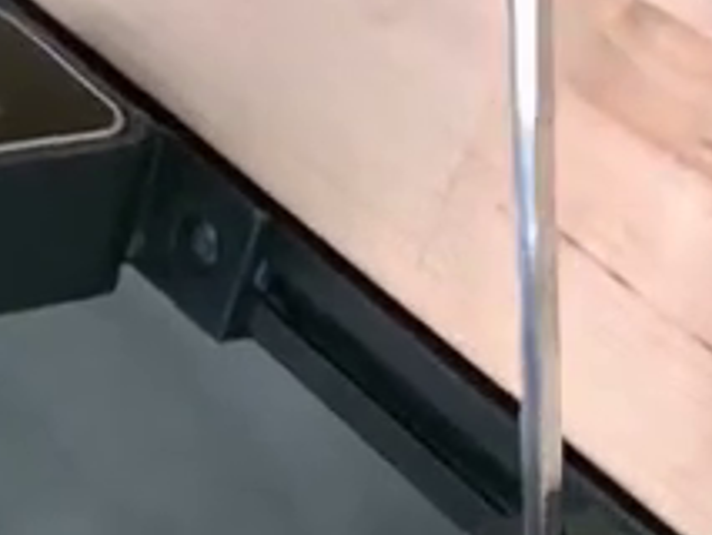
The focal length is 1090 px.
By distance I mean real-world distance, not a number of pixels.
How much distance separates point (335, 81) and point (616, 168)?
0.044m

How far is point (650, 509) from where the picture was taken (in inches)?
5.00

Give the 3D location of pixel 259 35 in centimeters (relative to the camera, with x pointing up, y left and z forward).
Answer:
(3.3, 1.3, 15.9)

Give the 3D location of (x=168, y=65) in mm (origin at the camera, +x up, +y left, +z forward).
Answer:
(31, 28, 174)

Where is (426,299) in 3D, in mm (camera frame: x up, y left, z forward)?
(-4, -10, 146)

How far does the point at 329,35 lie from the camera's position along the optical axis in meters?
0.151

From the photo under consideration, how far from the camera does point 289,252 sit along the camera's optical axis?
0.531 ft

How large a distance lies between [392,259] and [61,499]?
1.772 meters

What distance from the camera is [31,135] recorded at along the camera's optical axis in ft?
0.509

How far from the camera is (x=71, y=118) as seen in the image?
0.161 meters

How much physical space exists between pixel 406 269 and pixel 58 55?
0.069 metres

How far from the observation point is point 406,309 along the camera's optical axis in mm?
151

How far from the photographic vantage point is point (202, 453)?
60.55 inches

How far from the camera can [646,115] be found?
121 mm

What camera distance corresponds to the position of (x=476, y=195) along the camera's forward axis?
0.138 m
